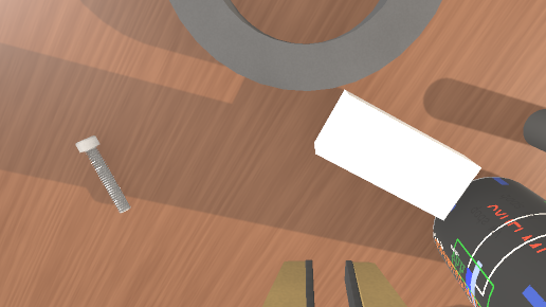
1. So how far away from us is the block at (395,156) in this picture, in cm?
15.9
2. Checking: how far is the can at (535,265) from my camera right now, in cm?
11.5
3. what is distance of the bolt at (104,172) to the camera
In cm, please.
18.7
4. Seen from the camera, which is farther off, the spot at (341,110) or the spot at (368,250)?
spot at (368,250)
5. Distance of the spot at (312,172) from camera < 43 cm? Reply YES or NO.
YES
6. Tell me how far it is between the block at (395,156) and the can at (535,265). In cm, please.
6.4
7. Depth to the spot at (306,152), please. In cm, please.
18.2
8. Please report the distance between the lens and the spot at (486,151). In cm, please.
17.4
